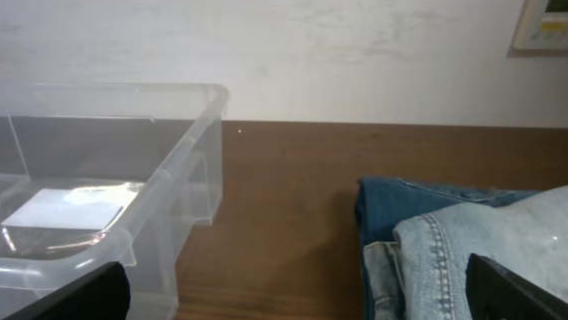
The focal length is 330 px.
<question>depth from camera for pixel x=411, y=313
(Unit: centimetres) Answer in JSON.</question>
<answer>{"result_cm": 17.2}</answer>
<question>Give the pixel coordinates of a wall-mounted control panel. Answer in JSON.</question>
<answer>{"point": [566, 12]}</answer>
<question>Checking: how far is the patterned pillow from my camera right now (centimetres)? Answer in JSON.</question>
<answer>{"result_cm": null}</answer>
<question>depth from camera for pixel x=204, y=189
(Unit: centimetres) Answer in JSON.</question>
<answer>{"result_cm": 36.0}</answer>
